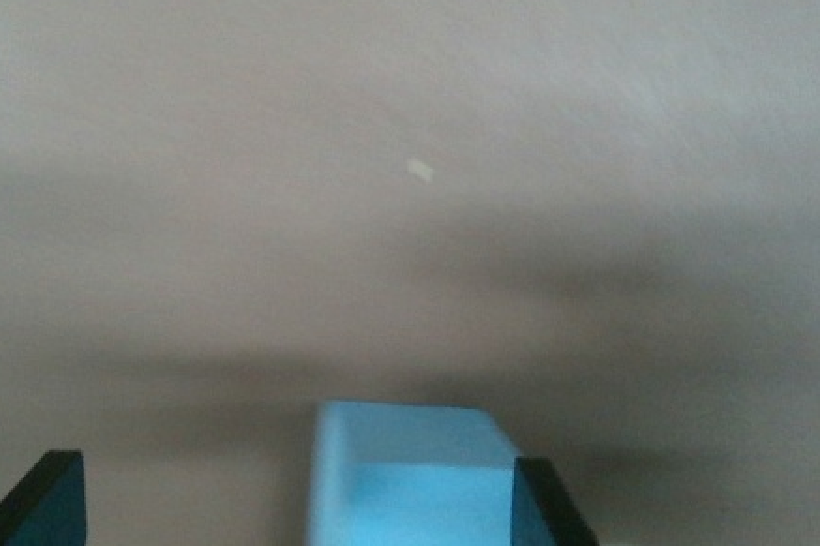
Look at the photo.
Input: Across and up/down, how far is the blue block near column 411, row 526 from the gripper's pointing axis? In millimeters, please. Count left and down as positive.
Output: (-30, 30)
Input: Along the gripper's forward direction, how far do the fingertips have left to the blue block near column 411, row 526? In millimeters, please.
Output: 44
